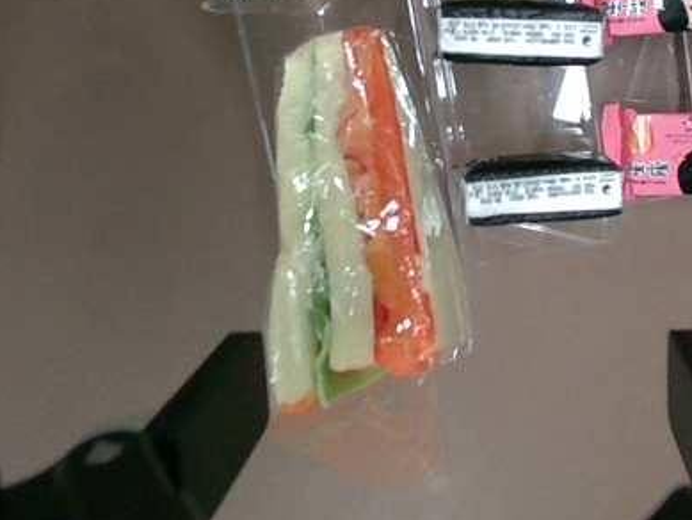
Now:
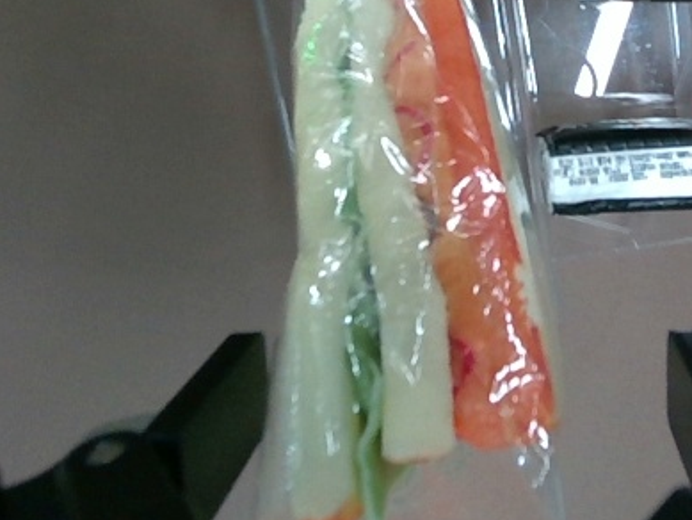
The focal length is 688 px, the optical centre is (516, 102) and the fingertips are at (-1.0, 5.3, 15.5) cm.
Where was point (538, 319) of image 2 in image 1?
[430, 289]
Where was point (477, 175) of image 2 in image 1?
[396, 200]
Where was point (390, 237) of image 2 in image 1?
[337, 240]
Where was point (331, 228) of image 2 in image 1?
[301, 235]
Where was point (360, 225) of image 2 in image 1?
[319, 232]
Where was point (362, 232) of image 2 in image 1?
[320, 237]
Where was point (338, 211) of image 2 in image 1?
[306, 225]
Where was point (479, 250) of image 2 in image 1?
[394, 247]
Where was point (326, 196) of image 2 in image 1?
[298, 215]
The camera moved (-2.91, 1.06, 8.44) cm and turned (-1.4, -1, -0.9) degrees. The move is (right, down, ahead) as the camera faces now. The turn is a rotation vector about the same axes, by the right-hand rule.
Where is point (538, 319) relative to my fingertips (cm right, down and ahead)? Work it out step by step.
In image 1: (430, 289)
Lens distortion: small
Corrected for the turn = (430, 289) rotated by (1.4, 1, 0.9) degrees = (440, 269)
Disparity in x = 440 - 538 = -98 px
Pixels from centre = 440 - 516 = -76 px
Depth = (focal length · move right - pixels from centre · move ahead) / disparity = (688 · (-2.91) - (-76) · 8.44) / (-98) = (-2002.08 - (-641.44)) / (-98) = -1360.64 / (-98) = 13.9 cm
Right of the camera = (x - centre x) · depth / focal length = (538 - 516) · 13.9 / 688 = 0.4 cm
Down from the camera = (y - centre y) · depth / focal length = (319 - 102) · 13.9 / 688 = 4.4 cm
From the fingertips = (right, down, depth) - fingertips = (0.4, 4.4, 13.9) - (-1.0, 5.3, 15.5) = (1.4, -0.9, -1.6) cm
Is that point where the fingertips would close? maybe
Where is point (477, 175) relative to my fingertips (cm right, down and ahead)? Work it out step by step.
In image 1: (396, 200)
Lens distortion: small
Corrected for the turn = (396, 200) rotated by (1.4, 1, 0.9) degrees = (407, 181)
Disparity in x = 407 - 477 = -70 px
Pixels from centre = 407 - 516 = -109 px
Depth = (focal length · move right - pixels from centre · move ahead) / disparity = (688 · (-2.91) - (-109) · 8.44) / (-70) = (-2002.08 - (-919.96)) / (-70) = -1082.12 / (-70) = 15.5 cm
Right of the camera = (x - centre x) · depth / focal length = (477 - 516) · 15.5 / 688 = -0.9 cm
Down from the camera = (y - centre y) · depth / focal length = (175 - 102) · 15.5 / 688 = 1.6 cm
From the fingertips = (right, down, depth) - fingertips = (-0.9, 1.6, 15.5) - (-1.0, 5.3, 15.5) = (0.1, -3.7, 0.0) cm
Is that point where the fingertips would close? no
